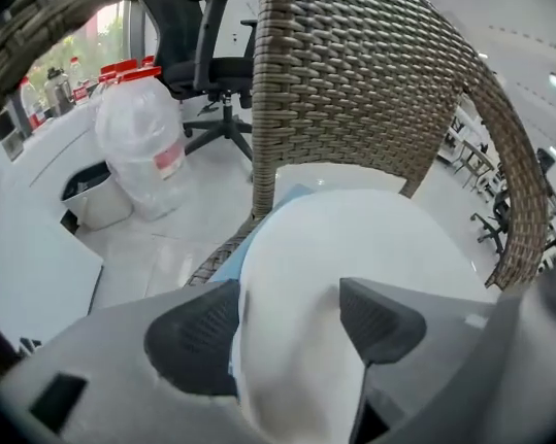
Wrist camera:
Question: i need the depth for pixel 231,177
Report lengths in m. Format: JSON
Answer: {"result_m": 0.688}

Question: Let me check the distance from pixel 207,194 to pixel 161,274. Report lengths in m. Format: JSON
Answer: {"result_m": 0.355}

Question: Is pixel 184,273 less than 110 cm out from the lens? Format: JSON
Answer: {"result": true}

